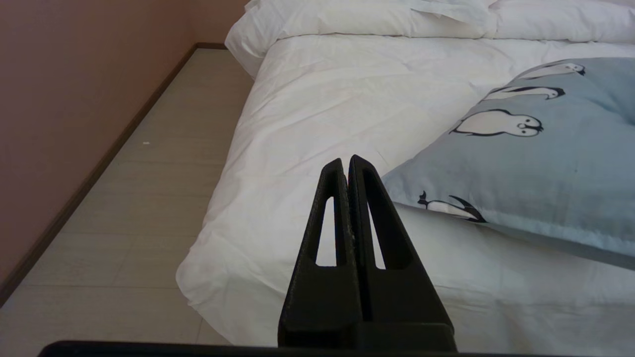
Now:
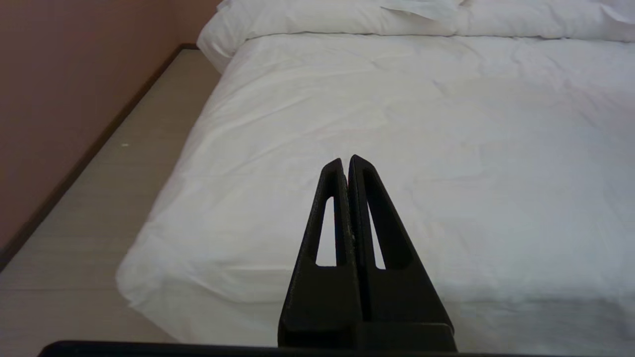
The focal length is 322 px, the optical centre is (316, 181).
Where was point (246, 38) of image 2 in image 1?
[277, 39]
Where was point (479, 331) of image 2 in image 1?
[536, 333]
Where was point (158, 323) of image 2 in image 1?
[212, 322]
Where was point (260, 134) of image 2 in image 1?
[308, 135]
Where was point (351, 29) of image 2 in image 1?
[381, 31]
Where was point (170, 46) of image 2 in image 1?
[187, 45]
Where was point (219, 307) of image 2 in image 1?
[279, 306]
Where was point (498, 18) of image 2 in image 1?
[526, 21]
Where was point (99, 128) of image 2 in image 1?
[121, 126]
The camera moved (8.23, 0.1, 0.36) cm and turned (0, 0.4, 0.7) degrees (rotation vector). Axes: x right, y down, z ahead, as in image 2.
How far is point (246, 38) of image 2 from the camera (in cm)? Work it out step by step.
Match in image 1: (277, 39)
Lens distortion: small
With the camera's turn undone = (277, 39) rotated by (0, -0.4, -0.7) degrees = (273, 39)
Shift in x = 273 - 246 = 27 px
Pixels from centre = 273 - 316 = -43 px
Depth = (focal length × move right - pixels from centre × move ahead) / shift = (322 × 8.23 - (-43) × 0.36) / 27 = (2650.06 - (-15.48)) / 27 = 2665.54 / 27 = 98.7 cm
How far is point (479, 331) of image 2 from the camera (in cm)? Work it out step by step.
Match in image 1: (536, 333)
Lens distortion: small
With the camera's turn undone = (536, 333) rotated by (0, -0.4, -0.7) degrees = (535, 330)
Shift in x = 535 - 479 = 56 px
Pixels from centre = 535 - 316 = 219 px
Depth = (focal length × move right - pixels from centre × move ahead) / shift = (322 × 8.23 - 219 × 0.36) / 56 = (2650.06 - 78.84) / 56 = 2571.22 / 56 = 45.9 cm
